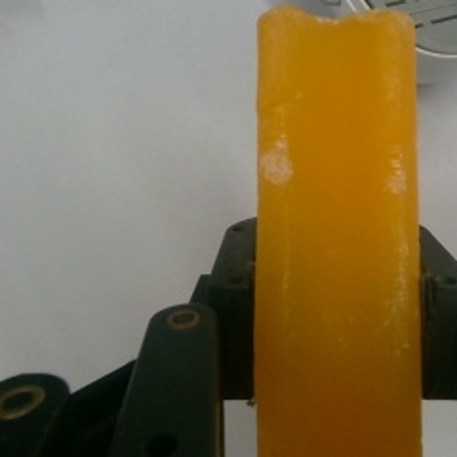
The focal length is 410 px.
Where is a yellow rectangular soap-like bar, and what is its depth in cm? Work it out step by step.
Position in the image: (337, 318)
Edges: (258, 232), (416, 232)
Apparent size = 416 - 258 = 158 px
True size ~ 2.9 cm
Depth = focal length * true size / apparent size = 410 * 2.9 / 158 = 7.5 cm
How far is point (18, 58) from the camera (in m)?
0.24
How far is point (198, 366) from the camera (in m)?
0.06
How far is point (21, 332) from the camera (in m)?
0.21
